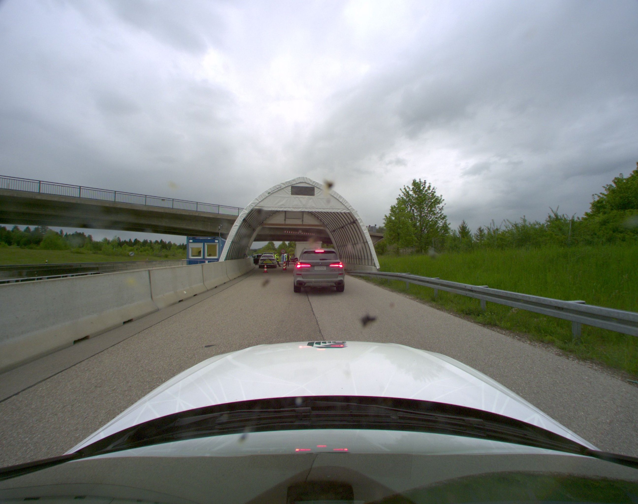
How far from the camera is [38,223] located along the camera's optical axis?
29232 millimetres

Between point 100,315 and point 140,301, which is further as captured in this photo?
point 140,301

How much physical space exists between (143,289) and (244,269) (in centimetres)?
1277

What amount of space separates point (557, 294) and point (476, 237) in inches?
529

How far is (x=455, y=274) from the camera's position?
9600 millimetres

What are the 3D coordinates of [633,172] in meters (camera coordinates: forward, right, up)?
(14.41, 18.75, 4.66)

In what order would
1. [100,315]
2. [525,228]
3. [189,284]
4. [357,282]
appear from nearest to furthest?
[100,315] → [189,284] → [357,282] → [525,228]

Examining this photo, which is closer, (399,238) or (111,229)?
(399,238)

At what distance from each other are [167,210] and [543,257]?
104ft

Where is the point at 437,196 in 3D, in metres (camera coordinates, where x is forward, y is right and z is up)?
(30.94, 14.80, 6.95)

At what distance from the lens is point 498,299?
5111 millimetres

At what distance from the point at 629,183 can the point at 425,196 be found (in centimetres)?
1780

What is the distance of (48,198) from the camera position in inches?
846

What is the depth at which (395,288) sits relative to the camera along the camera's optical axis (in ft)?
34.1

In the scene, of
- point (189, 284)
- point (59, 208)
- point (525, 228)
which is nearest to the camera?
point (189, 284)

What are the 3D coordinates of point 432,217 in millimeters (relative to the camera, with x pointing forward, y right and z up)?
(32184, 14713, 4386)

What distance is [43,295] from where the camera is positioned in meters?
3.92

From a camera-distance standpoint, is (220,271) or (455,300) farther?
(220,271)

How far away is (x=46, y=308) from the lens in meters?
3.93

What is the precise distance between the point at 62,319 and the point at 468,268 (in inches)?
451

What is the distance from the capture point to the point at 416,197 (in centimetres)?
3105

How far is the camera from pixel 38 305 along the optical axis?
383 centimetres

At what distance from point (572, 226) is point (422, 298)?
35.2 ft
